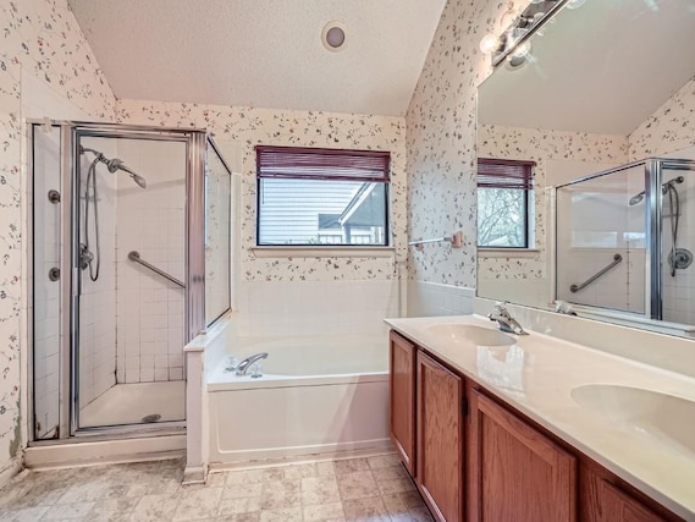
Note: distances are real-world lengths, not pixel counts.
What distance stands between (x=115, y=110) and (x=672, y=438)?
3406 millimetres

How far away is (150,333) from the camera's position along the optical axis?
248cm

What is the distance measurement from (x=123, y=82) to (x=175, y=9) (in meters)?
0.71

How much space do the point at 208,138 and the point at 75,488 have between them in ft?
6.20

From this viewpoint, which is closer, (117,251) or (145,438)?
(145,438)

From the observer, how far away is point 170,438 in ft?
5.75

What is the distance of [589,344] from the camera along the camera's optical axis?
1.18m

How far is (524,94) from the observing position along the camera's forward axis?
155 cm

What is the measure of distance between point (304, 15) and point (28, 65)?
1585 millimetres

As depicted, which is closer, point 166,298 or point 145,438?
point 145,438

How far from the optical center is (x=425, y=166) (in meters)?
2.45

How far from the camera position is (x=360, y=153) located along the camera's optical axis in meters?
2.74

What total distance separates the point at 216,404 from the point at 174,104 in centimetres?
224

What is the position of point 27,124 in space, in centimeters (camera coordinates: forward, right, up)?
(163, -168, 71)

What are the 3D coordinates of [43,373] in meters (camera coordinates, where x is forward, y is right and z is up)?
(1.69, -1.65, -0.61)

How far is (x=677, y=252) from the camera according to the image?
3.06 feet

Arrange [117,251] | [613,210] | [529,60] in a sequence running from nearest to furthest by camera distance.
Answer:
1. [613,210]
2. [529,60]
3. [117,251]

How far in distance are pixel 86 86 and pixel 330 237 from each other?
1981 mm

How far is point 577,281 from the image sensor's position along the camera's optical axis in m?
1.31

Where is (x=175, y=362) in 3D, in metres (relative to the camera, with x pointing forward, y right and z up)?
(2.49, -1.36, -0.80)

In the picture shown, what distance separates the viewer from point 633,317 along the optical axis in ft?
3.47

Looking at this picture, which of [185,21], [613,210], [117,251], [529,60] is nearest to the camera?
[613,210]

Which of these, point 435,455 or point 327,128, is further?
point 327,128
